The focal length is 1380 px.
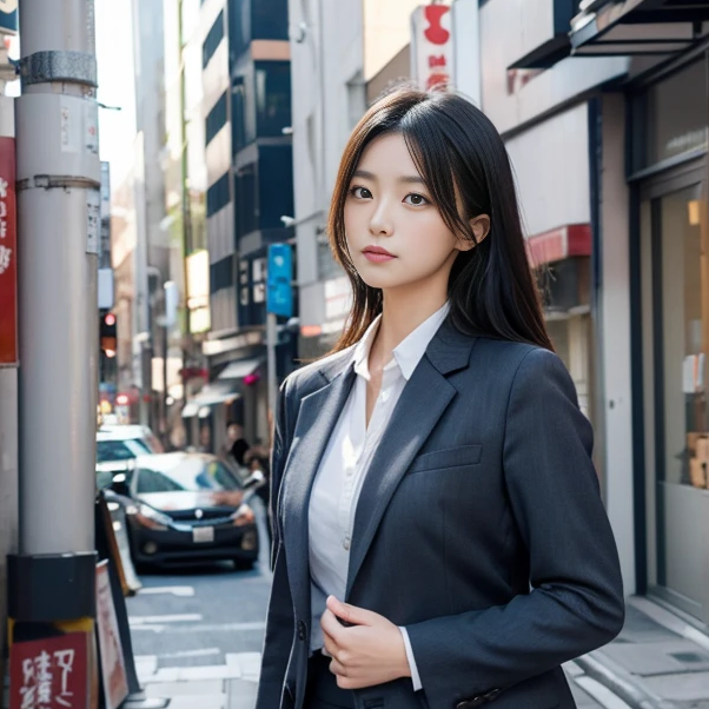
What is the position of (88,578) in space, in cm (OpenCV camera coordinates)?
(-134, 113, 697)

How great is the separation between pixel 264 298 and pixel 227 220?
1037cm

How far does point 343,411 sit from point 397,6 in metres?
27.8

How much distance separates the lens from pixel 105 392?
78119 mm

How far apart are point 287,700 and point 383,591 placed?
326 millimetres

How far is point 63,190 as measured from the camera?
22.5 ft

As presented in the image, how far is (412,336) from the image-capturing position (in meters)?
2.30

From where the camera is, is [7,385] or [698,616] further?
[698,616]

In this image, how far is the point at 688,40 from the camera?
9.46 m

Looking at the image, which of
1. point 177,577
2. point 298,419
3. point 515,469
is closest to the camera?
point 515,469

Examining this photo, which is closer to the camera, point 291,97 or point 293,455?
point 293,455

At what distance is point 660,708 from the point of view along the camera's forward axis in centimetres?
734

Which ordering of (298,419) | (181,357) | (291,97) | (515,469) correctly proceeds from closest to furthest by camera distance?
(515,469) < (298,419) < (291,97) < (181,357)

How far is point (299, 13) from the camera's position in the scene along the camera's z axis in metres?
36.3

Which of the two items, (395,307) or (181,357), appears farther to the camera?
(181,357)

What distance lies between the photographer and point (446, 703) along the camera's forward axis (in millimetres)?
2089

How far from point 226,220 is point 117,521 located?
30270mm

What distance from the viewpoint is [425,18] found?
56.3 feet

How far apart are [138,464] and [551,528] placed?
16592mm

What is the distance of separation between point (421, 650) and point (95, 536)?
611cm

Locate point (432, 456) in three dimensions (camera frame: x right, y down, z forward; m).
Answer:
(0.12, 0.16, 2.12)

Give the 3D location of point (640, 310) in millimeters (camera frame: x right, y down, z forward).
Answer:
(2316, -358, 11186)

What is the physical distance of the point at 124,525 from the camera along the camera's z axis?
19.7m
